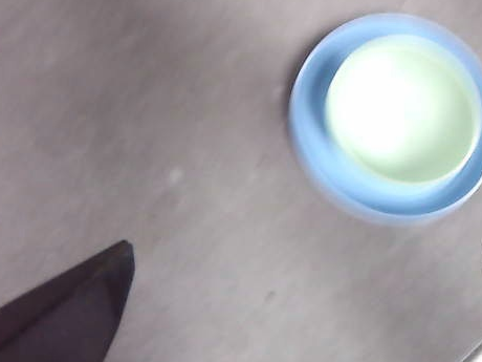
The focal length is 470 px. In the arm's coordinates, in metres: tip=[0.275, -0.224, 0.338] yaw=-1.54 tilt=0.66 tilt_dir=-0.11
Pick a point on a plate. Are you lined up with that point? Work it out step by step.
Plate: at (310, 137)
Spot straight below the gripper: (274, 274)
Offset right in the picture ≈ 0.031 m
Offset up in the picture ≈ 0.123 m
Picture right, in the arm's axes = (cos(yaw), sin(yaw)) = (cos(-1.54), sin(-1.54)) = (0.031, -1.000)
Picture up, in the arm's axes = (-sin(yaw), cos(yaw)) = (1.000, 0.031)
Move = offset right · picture right + offset up · picture up = 0.031 · (0.031, -1.000) + 0.123 · (1.000, 0.031) = (0.124, -0.027) m
Goal = tip + move = (0.275, -0.224) + (0.124, -0.027) = (0.399, -0.251) m
Length of the move = √(0.124² + (-0.027)²) = 0.127 m
Lined up (within 0.02 m)? 0.127 ≥ 0.02, so no
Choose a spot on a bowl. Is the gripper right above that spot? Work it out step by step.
Bowl: at (403, 108)
Spot straight below the gripper: (274, 274)
Offset right in the picture ≈ 0.124 m
Offset up in the picture ≈ 0.156 m
Picture right, in the arm's axes = (cos(yaw), sin(yaw)) = (cos(-1.54), sin(-1.54)) = (0.031, -1.000)
Picture up, in the arm's axes = (-sin(yaw), cos(yaw)) = (1.000, 0.031)
Move = offset right · picture right + offset up · picture up = 0.124 · (0.031, -1.000) + 0.156 · (1.000, 0.031) = (0.160, -0.119) m
Goal = tip + move = (0.275, -0.224) + (0.160, -0.119) = (0.435, -0.343) m
Length of the move = √(0.160² + (-0.119)²) = 0.199 m
Lined up (within 0.02 m)? 0.199 ≥ 0.02, so no
